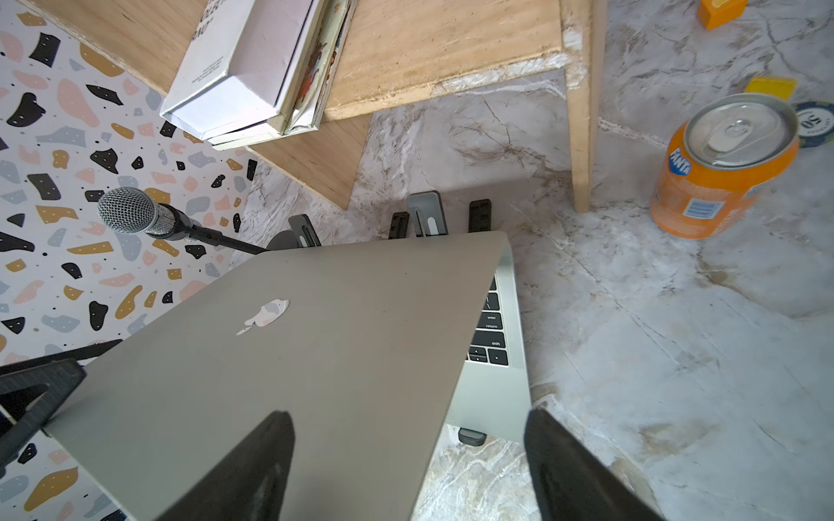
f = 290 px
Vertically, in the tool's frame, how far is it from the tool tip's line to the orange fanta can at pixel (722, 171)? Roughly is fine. Go 5 cm up.
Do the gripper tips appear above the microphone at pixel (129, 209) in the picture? No.
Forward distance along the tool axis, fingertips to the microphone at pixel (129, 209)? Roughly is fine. Roughly 25 cm.
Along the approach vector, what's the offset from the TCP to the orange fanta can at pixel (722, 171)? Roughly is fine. Roughly 14 cm ahead of the tips.
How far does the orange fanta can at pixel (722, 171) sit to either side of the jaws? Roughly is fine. Should be 21 cm right.
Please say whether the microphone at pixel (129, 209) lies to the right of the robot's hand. No
